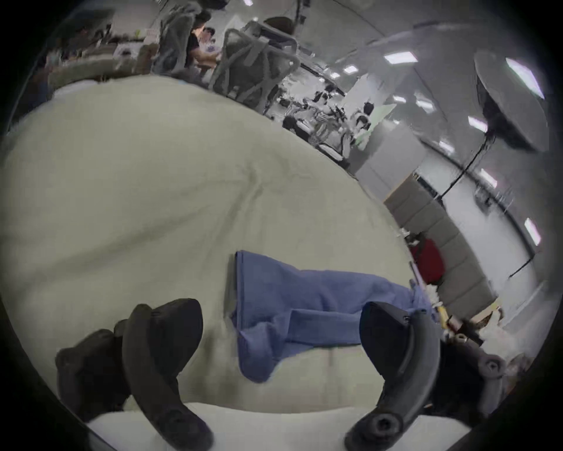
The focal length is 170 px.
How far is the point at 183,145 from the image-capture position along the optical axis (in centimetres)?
24.6

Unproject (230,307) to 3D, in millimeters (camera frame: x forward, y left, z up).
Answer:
(134, 46, -73)

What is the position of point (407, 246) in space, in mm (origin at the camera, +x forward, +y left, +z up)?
(827, -763, -124)

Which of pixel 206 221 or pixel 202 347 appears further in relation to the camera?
pixel 206 221

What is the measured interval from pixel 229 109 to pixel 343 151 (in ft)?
9.23

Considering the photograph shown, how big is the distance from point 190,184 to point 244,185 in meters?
0.09

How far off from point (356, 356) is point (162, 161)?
38.5 centimetres

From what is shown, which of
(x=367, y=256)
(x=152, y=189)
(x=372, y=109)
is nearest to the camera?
(x=152, y=189)

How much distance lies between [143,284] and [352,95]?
21.089 feet

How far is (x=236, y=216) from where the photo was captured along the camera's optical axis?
0.696 ft

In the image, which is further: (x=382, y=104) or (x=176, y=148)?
(x=382, y=104)

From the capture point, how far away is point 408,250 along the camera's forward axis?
787 mm

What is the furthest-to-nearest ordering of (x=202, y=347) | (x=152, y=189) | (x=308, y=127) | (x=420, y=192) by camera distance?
(x=308, y=127)
(x=420, y=192)
(x=152, y=189)
(x=202, y=347)

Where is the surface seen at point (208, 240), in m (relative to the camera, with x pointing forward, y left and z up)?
(0.165, 0.077, -0.015)

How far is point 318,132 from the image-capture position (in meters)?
3.48

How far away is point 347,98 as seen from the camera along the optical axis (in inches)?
165.75

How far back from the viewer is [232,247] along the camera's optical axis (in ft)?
0.58

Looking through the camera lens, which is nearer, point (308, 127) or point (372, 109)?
point (372, 109)

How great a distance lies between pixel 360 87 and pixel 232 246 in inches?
255.14

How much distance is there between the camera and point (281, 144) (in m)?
0.58

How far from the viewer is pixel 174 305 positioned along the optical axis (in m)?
0.07

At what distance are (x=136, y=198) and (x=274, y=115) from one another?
473.6 cm

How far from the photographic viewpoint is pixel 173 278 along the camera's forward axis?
0.389ft
